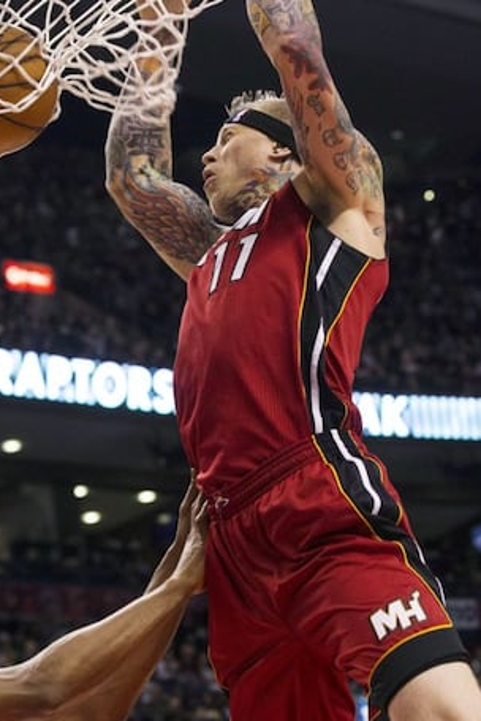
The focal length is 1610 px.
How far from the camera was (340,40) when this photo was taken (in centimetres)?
2311

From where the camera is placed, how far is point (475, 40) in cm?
2362

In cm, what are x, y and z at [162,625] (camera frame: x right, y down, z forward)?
(-18, 59, 361)

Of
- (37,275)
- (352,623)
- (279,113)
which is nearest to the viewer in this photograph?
(352,623)

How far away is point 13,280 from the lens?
20810 mm

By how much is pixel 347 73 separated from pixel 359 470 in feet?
69.5

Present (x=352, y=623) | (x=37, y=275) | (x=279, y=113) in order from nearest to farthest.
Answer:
(x=352, y=623) < (x=279, y=113) < (x=37, y=275)

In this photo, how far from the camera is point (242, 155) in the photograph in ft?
13.0

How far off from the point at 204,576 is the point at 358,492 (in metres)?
0.45

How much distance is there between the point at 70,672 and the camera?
3510mm

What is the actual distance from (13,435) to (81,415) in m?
1.49

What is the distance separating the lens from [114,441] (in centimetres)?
2208

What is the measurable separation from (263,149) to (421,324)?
20032mm

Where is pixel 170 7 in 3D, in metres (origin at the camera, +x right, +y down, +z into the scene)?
(-0.20, -1.02, 4.60)

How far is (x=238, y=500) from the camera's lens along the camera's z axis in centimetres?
357

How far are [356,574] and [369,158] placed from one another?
0.98m

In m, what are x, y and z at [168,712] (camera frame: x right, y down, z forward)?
(-0.75, 3.64, 16.74)

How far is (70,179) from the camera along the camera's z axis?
24145 mm

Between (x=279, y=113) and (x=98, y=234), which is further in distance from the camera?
(x=98, y=234)

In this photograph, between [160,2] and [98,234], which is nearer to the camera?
[160,2]

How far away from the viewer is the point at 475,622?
21802mm

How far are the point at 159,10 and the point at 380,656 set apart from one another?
210 centimetres
